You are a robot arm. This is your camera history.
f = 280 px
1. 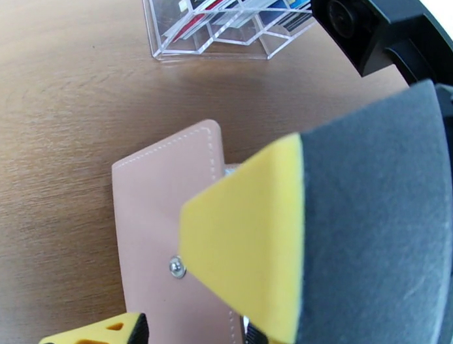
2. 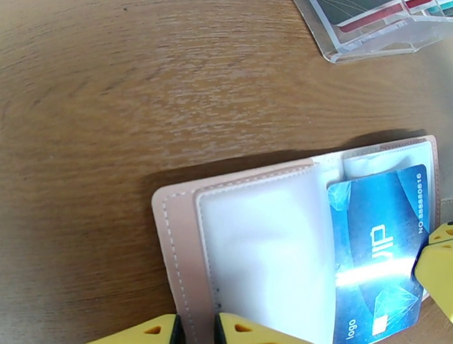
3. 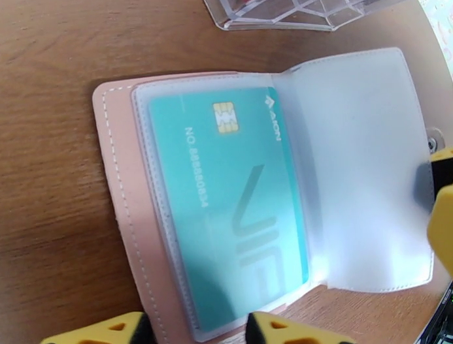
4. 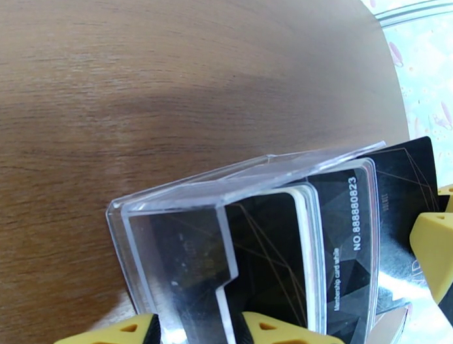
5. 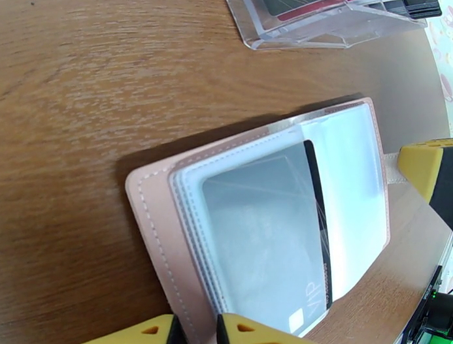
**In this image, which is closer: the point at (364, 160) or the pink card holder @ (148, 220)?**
the pink card holder @ (148, 220)

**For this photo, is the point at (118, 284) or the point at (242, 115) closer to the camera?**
the point at (118, 284)

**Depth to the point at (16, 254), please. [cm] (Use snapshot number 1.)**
11.5 centimeters

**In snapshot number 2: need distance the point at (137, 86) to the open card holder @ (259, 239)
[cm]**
6.6 centimeters

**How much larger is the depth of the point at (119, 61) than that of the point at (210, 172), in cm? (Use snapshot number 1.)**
7.8 centimeters

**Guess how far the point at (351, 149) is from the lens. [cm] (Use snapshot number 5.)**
13.5 centimeters

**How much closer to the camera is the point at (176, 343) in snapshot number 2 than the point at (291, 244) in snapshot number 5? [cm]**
3.0 centimeters

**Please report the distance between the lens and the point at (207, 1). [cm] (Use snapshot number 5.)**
9.5 centimeters

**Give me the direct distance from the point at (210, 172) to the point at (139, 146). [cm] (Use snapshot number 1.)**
8.4 centimeters

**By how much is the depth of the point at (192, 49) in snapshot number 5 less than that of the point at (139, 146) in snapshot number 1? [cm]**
6.4 centimeters

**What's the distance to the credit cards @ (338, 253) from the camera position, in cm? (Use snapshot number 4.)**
8.3 centimeters

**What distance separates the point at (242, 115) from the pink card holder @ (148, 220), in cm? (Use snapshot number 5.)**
5.2 centimeters

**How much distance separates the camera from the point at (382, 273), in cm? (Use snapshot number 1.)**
3.5 centimeters

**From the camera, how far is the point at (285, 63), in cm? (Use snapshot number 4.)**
17.2 centimeters

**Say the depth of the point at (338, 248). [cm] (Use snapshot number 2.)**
9.7 centimeters

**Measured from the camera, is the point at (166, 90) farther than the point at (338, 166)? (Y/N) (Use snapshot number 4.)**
Y

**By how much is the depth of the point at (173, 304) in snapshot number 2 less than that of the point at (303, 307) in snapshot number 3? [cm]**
3.4 centimeters

